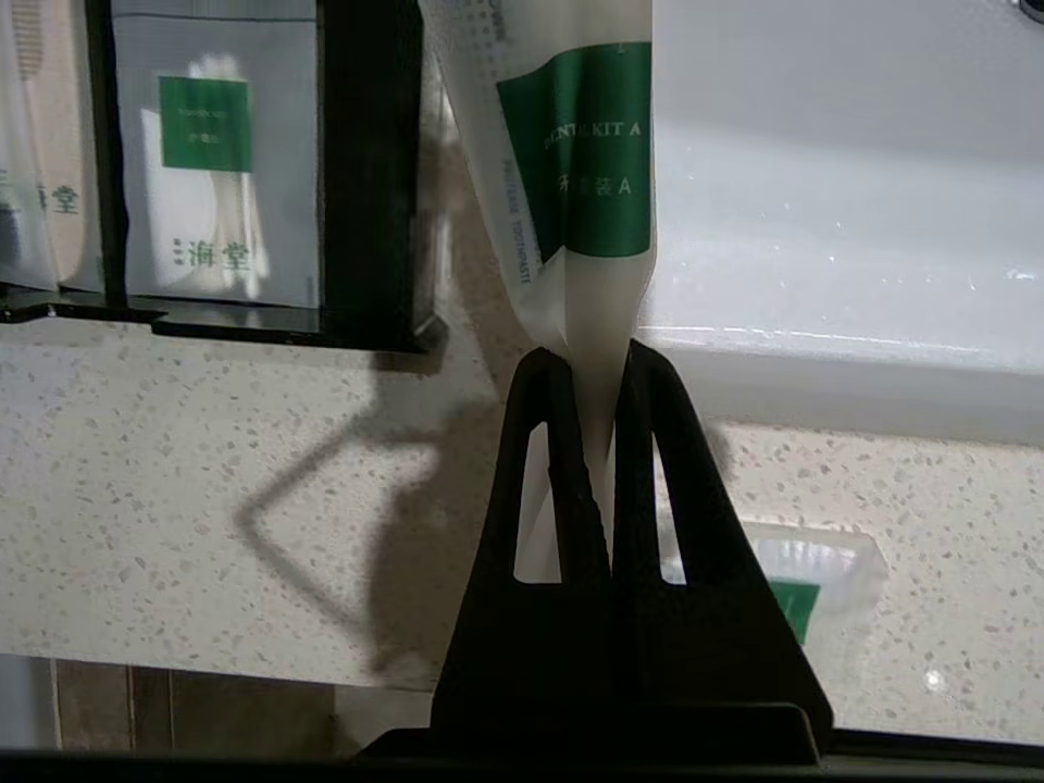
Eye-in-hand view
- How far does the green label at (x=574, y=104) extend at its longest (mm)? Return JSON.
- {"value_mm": 30}
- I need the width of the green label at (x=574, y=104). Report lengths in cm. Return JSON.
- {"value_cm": 2.1}
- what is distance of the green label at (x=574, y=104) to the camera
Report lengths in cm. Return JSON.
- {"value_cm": 10.8}
